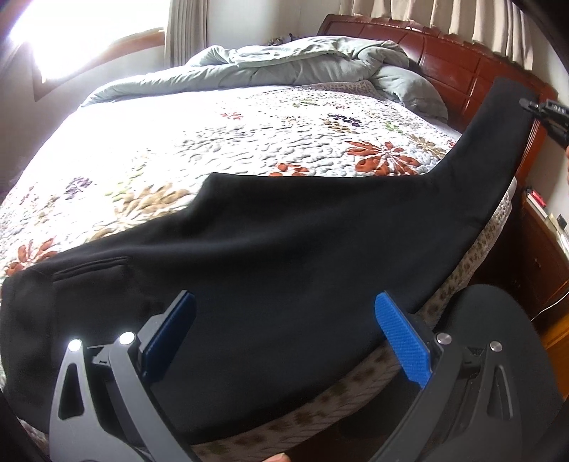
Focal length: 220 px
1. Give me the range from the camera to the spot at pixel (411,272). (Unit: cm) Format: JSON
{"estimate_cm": 17.2}
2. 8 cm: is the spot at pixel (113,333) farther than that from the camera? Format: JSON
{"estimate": true}
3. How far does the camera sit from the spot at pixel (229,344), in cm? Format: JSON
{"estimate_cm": 12.5}
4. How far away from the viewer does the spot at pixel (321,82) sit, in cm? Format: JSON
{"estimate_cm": 71.3}
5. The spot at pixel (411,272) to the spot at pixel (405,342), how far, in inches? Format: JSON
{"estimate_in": 4.7}
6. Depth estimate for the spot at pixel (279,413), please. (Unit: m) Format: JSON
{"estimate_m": 0.100}
